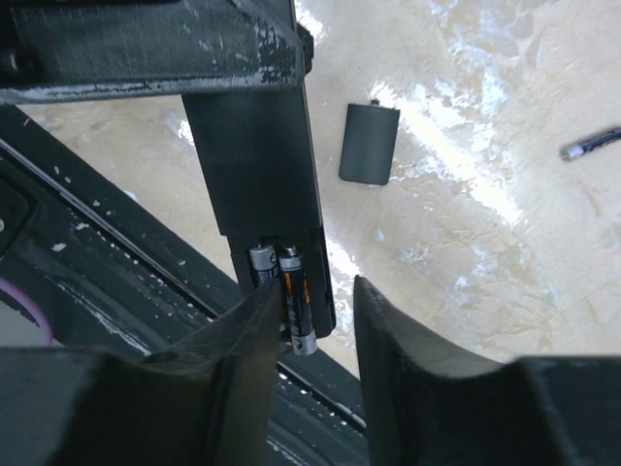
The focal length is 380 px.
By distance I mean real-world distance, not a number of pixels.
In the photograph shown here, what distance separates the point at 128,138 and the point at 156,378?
29.8 cm

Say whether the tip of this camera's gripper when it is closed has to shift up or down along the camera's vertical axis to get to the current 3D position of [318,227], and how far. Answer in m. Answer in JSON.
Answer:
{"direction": "up", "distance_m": 0.022}

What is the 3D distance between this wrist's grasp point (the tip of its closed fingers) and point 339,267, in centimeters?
16.2

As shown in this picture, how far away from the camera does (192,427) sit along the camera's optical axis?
5.6 centimetres

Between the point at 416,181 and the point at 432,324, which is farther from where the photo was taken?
the point at 432,324

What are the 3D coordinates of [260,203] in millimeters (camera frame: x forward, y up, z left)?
(131, 12, 20)

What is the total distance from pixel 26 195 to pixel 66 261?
6.1 centimetres

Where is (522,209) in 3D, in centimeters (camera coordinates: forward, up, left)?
(28.9, 2.3, -15.6)

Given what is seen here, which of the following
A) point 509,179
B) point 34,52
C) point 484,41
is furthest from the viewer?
point 509,179

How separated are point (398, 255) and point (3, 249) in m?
0.326

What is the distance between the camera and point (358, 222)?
300 mm

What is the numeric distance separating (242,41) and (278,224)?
0.194ft

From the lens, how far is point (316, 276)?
5.83 inches

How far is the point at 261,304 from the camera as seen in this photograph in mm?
111

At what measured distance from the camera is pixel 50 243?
31.7 cm

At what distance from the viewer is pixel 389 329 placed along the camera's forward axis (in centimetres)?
9.2

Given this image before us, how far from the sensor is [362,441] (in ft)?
1.143

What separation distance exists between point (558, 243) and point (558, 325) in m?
0.071

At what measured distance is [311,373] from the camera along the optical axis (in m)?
0.337

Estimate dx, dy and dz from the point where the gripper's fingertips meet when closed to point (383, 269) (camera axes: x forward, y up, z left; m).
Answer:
(0.159, -0.007, -0.054)

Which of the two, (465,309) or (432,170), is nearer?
(432,170)

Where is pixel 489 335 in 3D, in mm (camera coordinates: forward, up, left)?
(317, -81, -143)

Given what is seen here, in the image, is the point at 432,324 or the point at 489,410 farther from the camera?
the point at 432,324

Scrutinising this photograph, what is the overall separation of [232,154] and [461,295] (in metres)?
0.247

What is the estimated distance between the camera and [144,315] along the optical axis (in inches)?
12.92

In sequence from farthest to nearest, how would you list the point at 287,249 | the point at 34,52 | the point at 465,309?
the point at 465,309, the point at 287,249, the point at 34,52

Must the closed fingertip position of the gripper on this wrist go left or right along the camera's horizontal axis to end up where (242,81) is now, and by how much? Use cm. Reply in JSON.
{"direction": "left", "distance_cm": 1.9}
